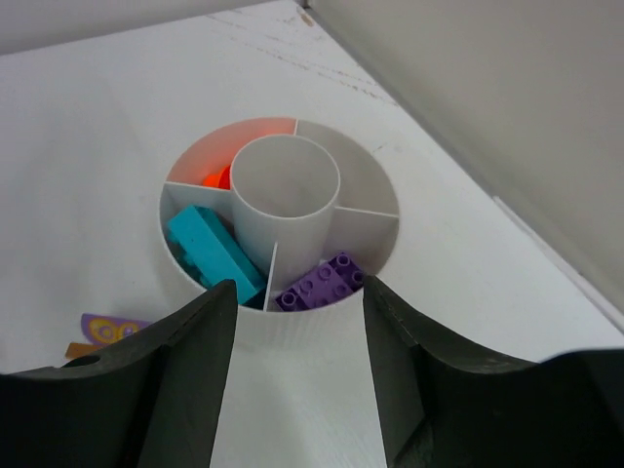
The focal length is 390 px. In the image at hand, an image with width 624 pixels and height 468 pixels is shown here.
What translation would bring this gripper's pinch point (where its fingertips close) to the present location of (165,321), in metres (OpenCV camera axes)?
(-0.034, 0.003, -0.048)

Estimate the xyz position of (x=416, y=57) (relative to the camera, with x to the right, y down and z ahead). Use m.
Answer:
(0.116, -0.203, 0.432)

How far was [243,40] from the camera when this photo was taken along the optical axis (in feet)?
1.555

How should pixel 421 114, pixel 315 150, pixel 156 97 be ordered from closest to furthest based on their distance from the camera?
pixel 315 150 < pixel 156 97 < pixel 421 114

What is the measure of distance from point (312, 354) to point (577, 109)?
28.9cm

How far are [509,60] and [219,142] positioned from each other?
26.8cm

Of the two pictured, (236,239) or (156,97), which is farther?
(156,97)

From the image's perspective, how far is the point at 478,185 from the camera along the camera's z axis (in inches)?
15.52

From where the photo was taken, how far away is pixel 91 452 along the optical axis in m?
0.057

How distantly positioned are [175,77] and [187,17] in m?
0.130

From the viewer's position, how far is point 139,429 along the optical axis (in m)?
0.066

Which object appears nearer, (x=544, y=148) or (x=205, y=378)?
(x=205, y=378)

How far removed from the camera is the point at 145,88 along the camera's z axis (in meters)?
0.409

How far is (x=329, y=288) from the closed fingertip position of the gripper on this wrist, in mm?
108

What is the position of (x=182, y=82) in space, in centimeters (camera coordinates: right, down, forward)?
(-14.4, -17.0, 42.0)

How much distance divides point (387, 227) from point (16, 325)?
0.873ft

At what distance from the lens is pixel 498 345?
1.000 feet

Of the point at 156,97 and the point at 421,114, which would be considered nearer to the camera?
the point at 156,97

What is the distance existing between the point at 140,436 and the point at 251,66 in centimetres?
44.9

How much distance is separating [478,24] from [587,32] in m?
0.097

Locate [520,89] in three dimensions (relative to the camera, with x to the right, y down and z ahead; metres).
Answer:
(0.186, -0.133, 0.344)

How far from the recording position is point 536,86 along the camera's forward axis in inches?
12.98

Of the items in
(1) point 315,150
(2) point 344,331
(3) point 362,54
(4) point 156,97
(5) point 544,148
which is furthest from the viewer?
(3) point 362,54

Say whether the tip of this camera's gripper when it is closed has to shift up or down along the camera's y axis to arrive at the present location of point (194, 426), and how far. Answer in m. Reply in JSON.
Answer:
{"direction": "down", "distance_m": 0.028}

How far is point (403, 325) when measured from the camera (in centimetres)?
9.5

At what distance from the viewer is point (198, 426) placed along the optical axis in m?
0.098

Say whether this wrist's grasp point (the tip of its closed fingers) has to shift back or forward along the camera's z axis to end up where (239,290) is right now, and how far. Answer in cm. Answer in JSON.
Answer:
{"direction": "forward", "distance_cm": 6.4}
